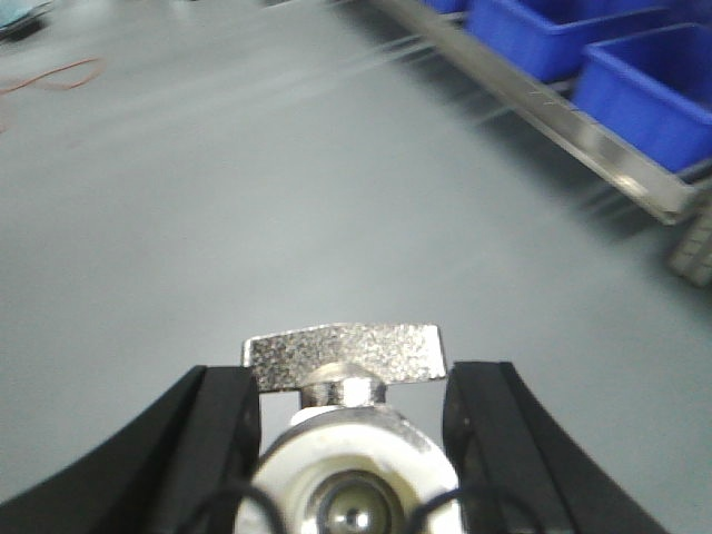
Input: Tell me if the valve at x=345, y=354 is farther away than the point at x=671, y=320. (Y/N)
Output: N.
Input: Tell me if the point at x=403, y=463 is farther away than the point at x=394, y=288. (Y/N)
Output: N.
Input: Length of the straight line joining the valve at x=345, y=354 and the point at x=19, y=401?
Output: ~1.41 m.
